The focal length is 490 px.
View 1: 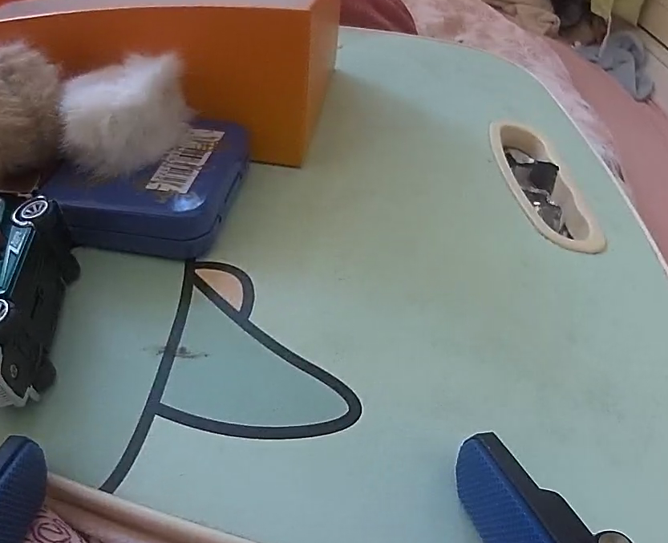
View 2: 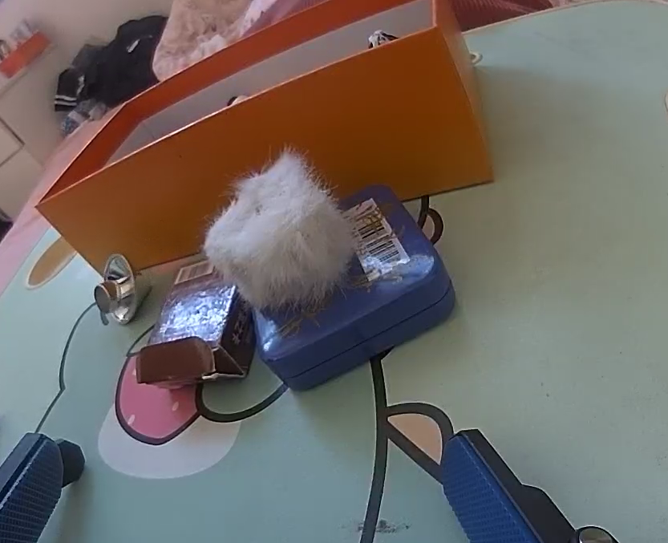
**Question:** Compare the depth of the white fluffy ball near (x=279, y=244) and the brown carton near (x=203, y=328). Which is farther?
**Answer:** brown carton

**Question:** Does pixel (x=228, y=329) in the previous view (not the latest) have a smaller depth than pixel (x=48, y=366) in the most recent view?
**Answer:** yes

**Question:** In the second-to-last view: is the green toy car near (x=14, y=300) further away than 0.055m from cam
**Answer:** yes

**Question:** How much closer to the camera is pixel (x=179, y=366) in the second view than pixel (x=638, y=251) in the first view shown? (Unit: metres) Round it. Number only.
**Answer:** 0.03

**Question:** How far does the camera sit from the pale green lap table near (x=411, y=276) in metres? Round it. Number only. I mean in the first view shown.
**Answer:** 0.17

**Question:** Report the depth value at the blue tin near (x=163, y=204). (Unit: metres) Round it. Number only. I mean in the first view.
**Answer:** 0.15

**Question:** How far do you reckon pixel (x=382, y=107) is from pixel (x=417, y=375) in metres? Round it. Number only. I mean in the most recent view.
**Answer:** 0.10

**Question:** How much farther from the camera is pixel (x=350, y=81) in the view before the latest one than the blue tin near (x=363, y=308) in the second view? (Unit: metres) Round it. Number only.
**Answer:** 0.13

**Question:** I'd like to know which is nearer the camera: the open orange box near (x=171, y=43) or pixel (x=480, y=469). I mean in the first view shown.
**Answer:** pixel (x=480, y=469)

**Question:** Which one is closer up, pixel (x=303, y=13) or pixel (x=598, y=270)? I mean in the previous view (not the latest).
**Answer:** pixel (x=303, y=13)

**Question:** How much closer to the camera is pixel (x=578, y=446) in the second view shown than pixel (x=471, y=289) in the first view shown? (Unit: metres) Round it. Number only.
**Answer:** 0.06

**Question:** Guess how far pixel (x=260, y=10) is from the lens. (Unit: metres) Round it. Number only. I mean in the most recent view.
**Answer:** 0.62

